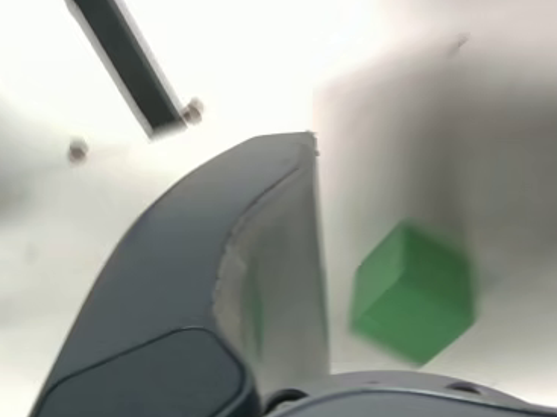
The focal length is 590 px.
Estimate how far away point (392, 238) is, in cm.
26.8
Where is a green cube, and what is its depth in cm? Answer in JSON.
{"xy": [412, 287], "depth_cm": 24.0}
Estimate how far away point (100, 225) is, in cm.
30.0
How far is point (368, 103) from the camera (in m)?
0.240
